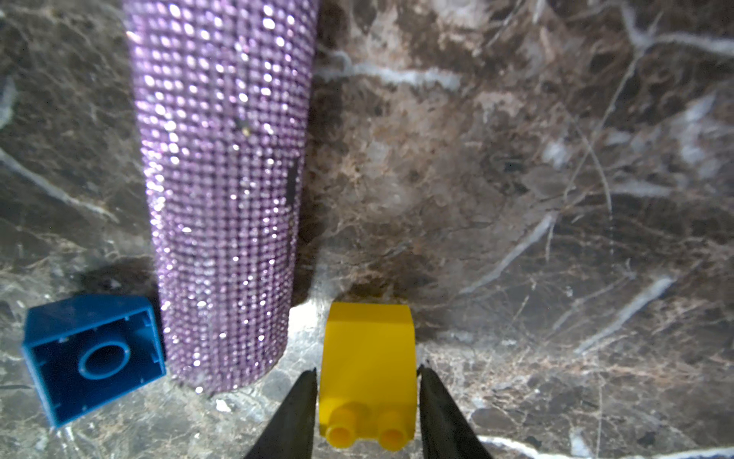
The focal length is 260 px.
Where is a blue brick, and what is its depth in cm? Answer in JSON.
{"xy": [93, 351], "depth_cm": 9.3}
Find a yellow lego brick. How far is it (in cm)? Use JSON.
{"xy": [368, 391], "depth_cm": 8.3}
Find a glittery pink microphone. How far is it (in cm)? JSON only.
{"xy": [223, 56], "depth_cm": 4.9}
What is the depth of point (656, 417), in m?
0.118
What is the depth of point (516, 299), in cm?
10.4
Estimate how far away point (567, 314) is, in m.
0.105
